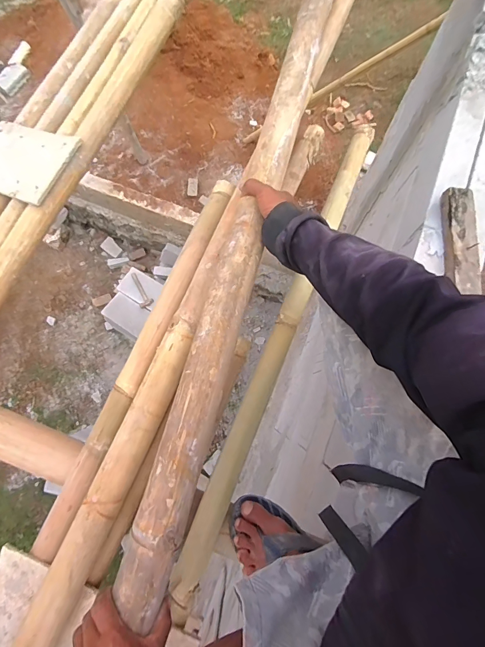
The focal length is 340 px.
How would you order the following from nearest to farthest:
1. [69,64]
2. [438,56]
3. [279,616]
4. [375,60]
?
[279,616] → [69,64] → [438,56] → [375,60]

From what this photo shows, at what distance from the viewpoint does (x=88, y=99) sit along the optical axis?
0.807m

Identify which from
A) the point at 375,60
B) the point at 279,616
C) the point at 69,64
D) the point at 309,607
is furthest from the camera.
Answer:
the point at 375,60

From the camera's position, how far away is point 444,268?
775mm

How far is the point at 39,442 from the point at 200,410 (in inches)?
15.40

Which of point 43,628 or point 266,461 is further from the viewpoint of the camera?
point 266,461

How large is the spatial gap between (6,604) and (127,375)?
37.9 centimetres

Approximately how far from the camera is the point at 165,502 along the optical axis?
41.6cm

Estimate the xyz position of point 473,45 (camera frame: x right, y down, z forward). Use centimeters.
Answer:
(66.0, -79.4, 96.6)

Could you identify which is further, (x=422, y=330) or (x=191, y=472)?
(x=191, y=472)

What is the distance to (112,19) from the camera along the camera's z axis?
0.884 meters

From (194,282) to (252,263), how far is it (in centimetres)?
12.5

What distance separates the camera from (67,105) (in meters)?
0.821

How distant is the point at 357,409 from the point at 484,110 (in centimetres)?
93.1

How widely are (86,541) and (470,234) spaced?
3.058 ft

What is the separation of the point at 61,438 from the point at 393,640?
25.12 inches

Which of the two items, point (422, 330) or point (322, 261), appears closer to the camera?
point (422, 330)

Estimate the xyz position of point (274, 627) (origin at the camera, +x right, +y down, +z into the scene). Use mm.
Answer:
(26, 244, 272)

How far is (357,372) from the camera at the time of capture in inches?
17.59

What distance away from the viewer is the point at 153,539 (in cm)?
40.1

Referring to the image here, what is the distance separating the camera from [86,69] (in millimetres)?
845

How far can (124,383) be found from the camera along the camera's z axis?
590 mm

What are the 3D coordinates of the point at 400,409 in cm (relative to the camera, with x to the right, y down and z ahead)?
(19.7, 10.7, 42.2)
